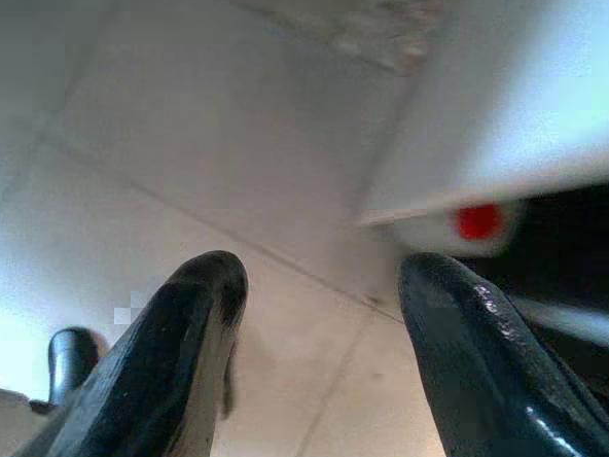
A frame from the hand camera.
is the surface at (132, 186) further away than 160 centimeters from cam
Answer yes or no.

no

How much distance separates the camera from the surface at (496, 332), in cm?

6.6

If I'm looking through this camera, how far away is the surface at (355, 311), in cm?

67.3

Distance from the surface at (219, 359) to the surface at (496, 332), in cm?

5.0

